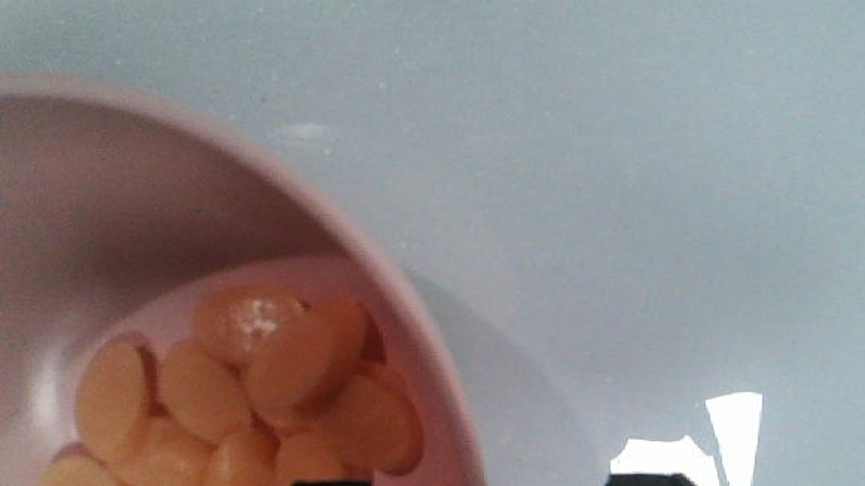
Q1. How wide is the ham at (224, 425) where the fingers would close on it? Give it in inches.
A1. Somewhere near 0.8 inches.

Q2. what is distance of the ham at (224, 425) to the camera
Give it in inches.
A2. About 6.1 inches.

